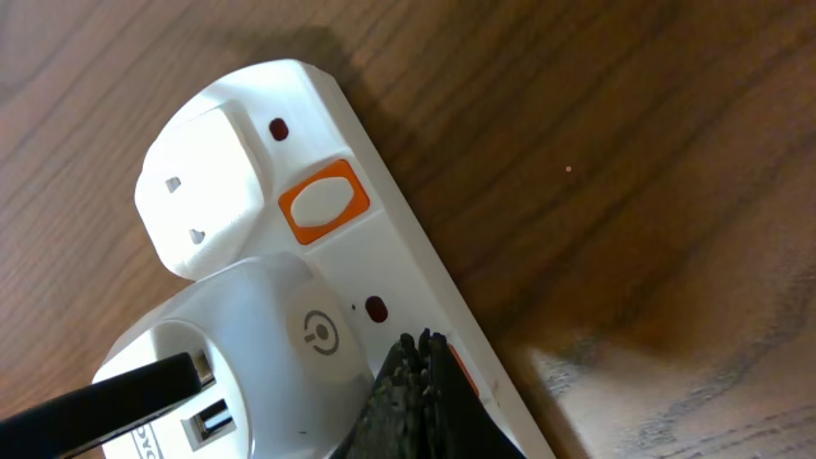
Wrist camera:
Determine whether the orange rocker switch is narrower than 2.6 centimetres.
A. Yes
B. No
Answer: A. Yes
I need the length of the orange rocker switch.
Answer: 2.2 centimetres
